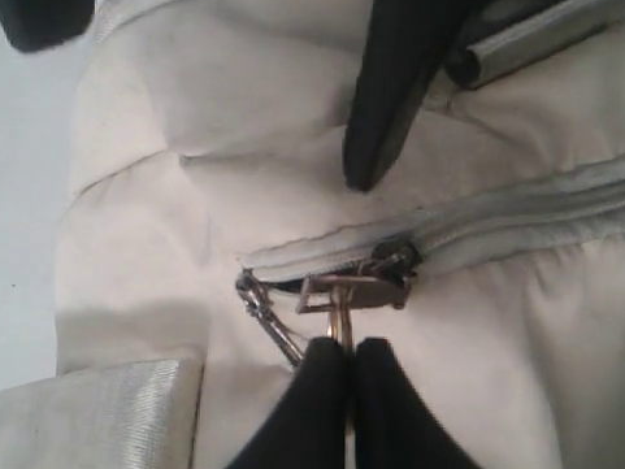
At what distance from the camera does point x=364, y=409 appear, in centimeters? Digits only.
9.3
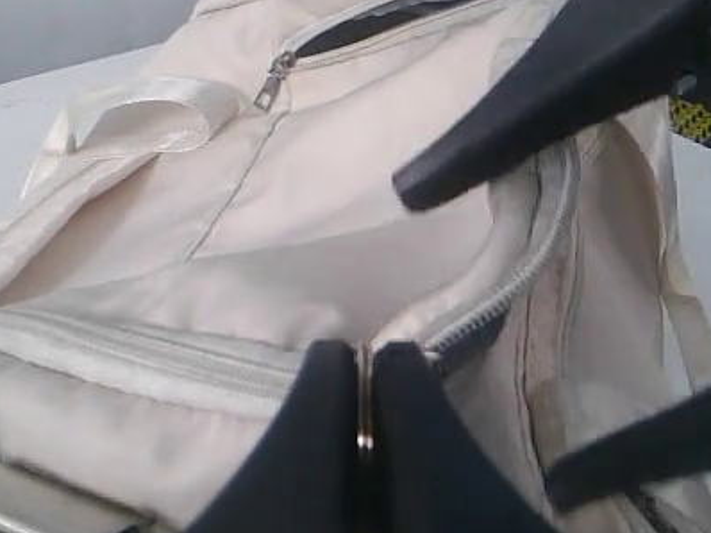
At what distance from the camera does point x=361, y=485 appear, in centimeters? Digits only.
10.3
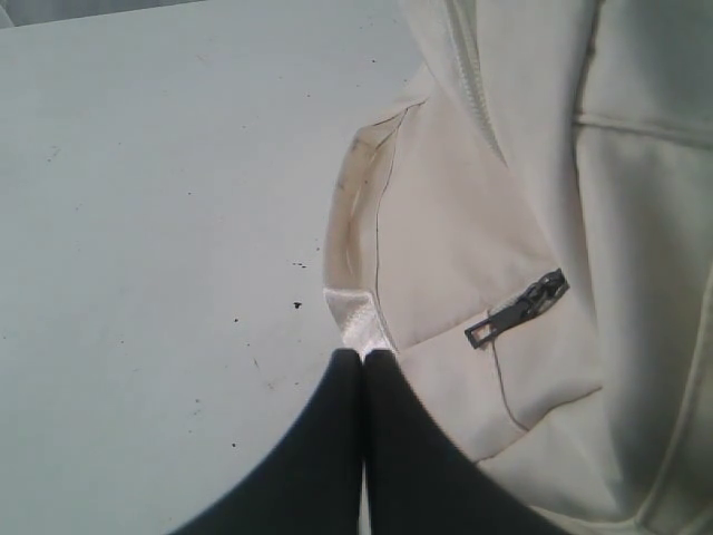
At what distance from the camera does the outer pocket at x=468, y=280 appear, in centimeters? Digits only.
22.2
